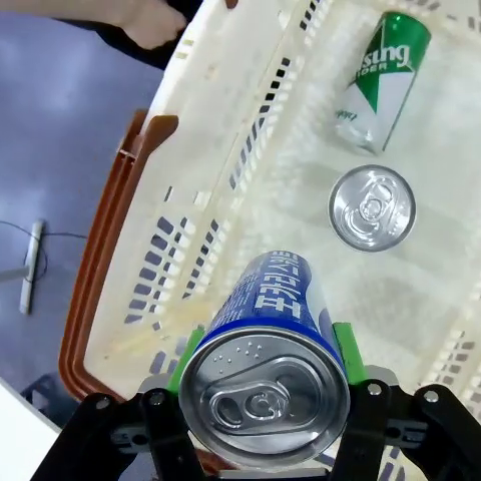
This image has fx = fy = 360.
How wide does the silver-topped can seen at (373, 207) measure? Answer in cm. 5.1 cm
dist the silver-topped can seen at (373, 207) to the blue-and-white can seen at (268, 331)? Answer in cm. 12.7 cm
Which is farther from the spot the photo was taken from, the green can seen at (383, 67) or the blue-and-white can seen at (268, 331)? the green can
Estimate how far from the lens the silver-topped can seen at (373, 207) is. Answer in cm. 20.3 cm
